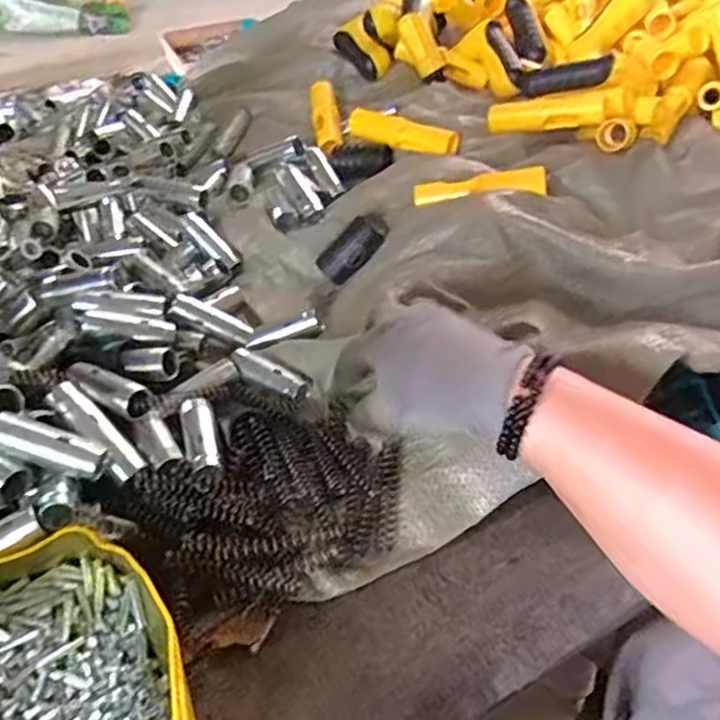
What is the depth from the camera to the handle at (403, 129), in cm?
72.2
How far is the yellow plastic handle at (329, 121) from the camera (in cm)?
79.0
